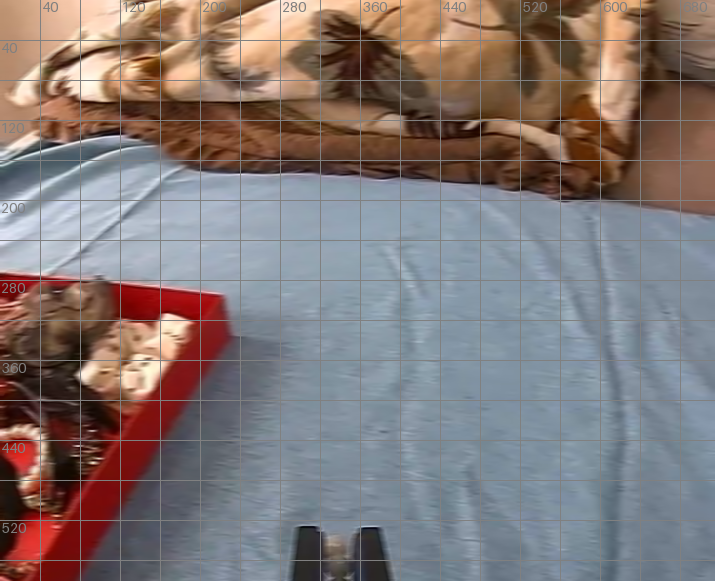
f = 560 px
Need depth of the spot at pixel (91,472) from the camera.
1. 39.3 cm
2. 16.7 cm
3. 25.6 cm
3. 25.6 cm
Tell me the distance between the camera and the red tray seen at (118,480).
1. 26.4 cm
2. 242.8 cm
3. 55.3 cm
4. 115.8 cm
1. 26.4 cm
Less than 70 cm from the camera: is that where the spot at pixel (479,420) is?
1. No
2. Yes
2. Yes
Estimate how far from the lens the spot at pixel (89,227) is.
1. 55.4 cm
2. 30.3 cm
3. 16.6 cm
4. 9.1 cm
1. 55.4 cm
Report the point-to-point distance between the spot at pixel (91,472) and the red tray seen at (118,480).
1.6 cm
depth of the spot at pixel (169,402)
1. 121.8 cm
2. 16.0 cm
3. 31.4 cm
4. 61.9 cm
3. 31.4 cm
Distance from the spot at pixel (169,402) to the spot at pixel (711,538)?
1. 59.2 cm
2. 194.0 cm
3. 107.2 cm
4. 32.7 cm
4. 32.7 cm
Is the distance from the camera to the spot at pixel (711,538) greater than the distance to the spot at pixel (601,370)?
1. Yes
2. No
2. No
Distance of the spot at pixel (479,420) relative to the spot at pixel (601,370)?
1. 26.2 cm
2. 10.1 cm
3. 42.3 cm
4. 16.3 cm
2. 10.1 cm
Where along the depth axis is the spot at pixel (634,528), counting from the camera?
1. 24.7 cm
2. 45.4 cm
1. 24.7 cm
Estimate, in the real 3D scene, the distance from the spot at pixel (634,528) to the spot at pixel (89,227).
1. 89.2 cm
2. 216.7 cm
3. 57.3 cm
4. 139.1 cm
3. 57.3 cm
